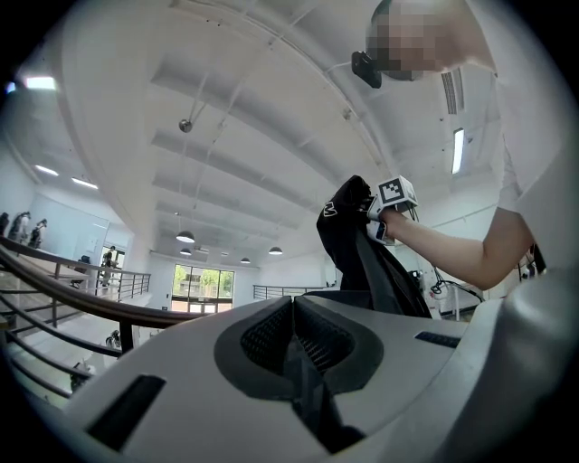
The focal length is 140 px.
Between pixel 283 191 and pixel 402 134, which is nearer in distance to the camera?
pixel 402 134

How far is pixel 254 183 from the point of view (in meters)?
3.418

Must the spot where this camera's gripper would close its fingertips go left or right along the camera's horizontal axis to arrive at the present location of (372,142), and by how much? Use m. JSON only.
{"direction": "right", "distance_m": 1.413}

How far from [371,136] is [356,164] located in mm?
966

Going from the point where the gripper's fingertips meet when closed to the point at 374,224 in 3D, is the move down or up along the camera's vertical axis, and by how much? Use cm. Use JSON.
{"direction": "up", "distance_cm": 6.6}

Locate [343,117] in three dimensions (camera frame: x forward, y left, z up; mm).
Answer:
(1647, -798, 1714)

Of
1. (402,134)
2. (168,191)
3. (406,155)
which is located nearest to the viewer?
(402,134)

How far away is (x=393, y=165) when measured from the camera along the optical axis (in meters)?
2.441

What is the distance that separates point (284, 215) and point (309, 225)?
3.848 ft

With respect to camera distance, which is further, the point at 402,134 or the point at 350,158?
the point at 350,158

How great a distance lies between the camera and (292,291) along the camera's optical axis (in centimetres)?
566.7

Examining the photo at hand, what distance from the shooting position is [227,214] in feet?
15.856

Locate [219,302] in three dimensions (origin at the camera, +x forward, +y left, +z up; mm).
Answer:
(6788, 4092, -4189)

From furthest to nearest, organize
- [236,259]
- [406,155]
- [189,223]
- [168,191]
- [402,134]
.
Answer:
[236,259], [189,223], [168,191], [406,155], [402,134]

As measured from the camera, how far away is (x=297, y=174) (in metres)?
3.315

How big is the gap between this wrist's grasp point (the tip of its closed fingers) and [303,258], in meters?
5.752

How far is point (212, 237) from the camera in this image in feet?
20.146

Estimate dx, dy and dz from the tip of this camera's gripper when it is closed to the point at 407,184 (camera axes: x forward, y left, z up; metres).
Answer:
(0.142, -0.264, 0.160)

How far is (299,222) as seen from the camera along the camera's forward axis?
19.081ft

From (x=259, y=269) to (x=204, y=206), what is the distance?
486.9 cm

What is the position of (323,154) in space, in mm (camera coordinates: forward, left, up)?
(2642, -694, 1609)

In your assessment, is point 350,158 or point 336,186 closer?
point 350,158

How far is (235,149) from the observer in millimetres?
2560

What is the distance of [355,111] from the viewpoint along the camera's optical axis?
1.507 meters

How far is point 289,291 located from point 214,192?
16.253ft

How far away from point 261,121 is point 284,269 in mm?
5735

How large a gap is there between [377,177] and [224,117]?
11.842 feet
